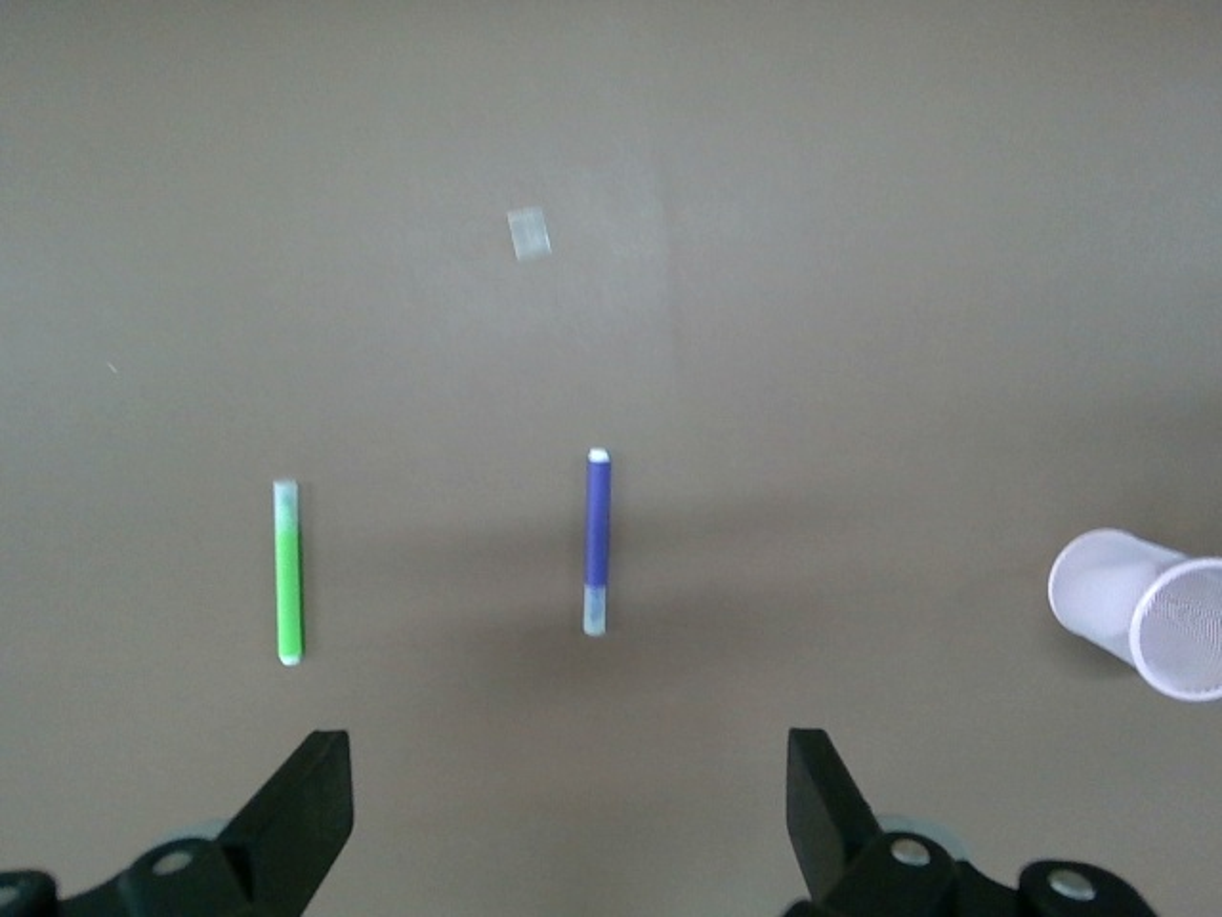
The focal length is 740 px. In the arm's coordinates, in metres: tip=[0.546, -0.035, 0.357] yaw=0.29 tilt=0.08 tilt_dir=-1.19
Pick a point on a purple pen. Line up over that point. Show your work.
Purple pen: pixel (600, 459)
Spot straight below the gripper: (598, 471)
Error right in the picture ≈ 0.001 m
Error up in the picture ≈ 0.008 m
Picture right, in the arm's axes = (cos(yaw), sin(yaw)) = (cos(0.29), sin(0.29)) = (0.958, 0.286)
Picture up, in the arm's axes = (-sin(yaw), cos(yaw)) = (-0.286, 0.958)
Move = error right × picture right + error up × picture up = 0.001 × (0.958, 0.286) + 0.008 × (-0.286, 0.958) = (-0.001, 0.008) m
Target = tip + move = (0.546, -0.035) + (-0.001, 0.008) = (0.545, -0.027) m
Distance to move = √((-0.001)² + 0.008²) = 0.008 m
Already lined up (within 0.02 m)? 0.008 < 0.02, so yes
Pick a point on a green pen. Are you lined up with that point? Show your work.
Green pen: pixel (281, 488)
Spot straight below the gripper: (598, 471)
Error right in the picture ≈ -0.223 m
Error up in the picture ≈ -0.006 m
Picture right, in the arm's axes = (cos(yaw), sin(yaw)) = (cos(0.29), sin(0.29)) = (0.958, 0.286)
Picture up, in the arm's axes = (-sin(yaw), cos(yaw)) = (-0.286, 0.958)
Move = error right × picture right + error up × picture up = -0.223 × (0.958, 0.286) + (-0.006) × (-0.286, 0.958) = (-0.212, -0.070) m
Target = tip + move = (0.546, -0.035) + (-0.212, -0.070) = (0.334, -0.105) m
Distance to move = √((-0.212)² + (-0.070)²) = 0.223 m
Lined up (within 0.02 m)? 0.223 ≥ 0.02, so no
